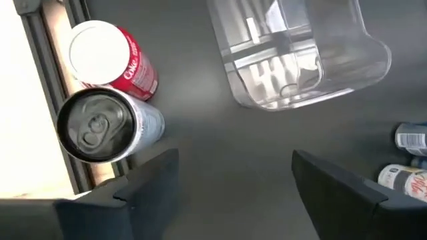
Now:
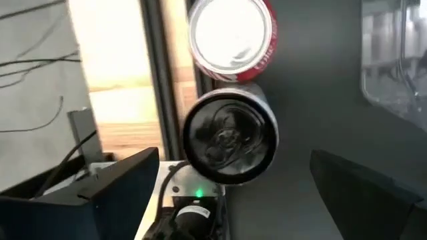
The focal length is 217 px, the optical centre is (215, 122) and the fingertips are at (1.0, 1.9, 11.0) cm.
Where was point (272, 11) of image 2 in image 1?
[131, 38]
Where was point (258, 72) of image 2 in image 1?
[131, 82]
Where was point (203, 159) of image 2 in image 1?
[79, 146]
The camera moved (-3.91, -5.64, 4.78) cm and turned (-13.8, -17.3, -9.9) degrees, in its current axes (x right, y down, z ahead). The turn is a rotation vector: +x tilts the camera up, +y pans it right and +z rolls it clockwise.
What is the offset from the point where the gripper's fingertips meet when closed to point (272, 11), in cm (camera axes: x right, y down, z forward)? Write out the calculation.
Same point in image 1: (131, 38)
Lens distortion: small
Corrected for the turn = (131, 38) rotated by (13.8, 17.3, 9.9) degrees = (215, -31)
Parallax in x = 215 − 272 = -57 px
Pixels from centre = 215 − 215 = 0 px
Depth = (focal length × move right − pixels from centre × move ahead) ÷ parallax = (217 × (-3.91) − 0 × 4.78) ÷ (-57) = (-848.47 − 0) ÷ (-57) = -848.47 ÷ (-57) = 14.9 cm
Right of the camera = (x − centre x) × depth ÷ focal length = (272 − 215) × 14.9 ÷ 217 = 3.9 cm
Down from the camera = (y − centre y) × depth ÷ focal length = (11 − 122) × 14.9 ÷ 217 = -7.6 cm
Offset = (right, down, depth) − fingertips = (3.9, -7.6, 14.9) − (1.0, 1.9, 11.0) = (2.9, -9.5, 3.9) cm
If I closed now, would that point be between the fingertips? no
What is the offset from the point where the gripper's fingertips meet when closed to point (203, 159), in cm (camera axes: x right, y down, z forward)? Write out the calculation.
Same point in image 1: (79, 146)
Lens distortion: small
Corrected for the turn = (79, 146) rotated by (13.8, 17.3, 9.9) degrees = (159, 78)
Parallax in y = 78 − 159 = -81 px
Pixels from centre = 78 − 122 = -44 px
Depth = (focal length × move down − pixels from centre × move ahead) ÷ parallax = (217 × (-5.64) − (-44) × 4.78) ÷ (-81) = (-1223.88 − (-210.32)) ÷ (-81) = -1013.56 ÷ (-81) = 12.5 cm
Right of the camera = (x − centre x) × depth ÷ focal length = (203 − 215) × 12.5 ÷ 217 = -0.7 cm
Down from the camera = (y − centre y) × depth ÷ focal length = (159 − 122) × 12.5 ÷ 217 = 2.1 cm
Offset = (right, down, depth) − fingertips = (-0.7, 2.1, 12.5) − (1.0, 1.9, 11.0) = (-1.7, 0.2, 1.5) cm
If I closed now, would that point be between the fingertips? maybe
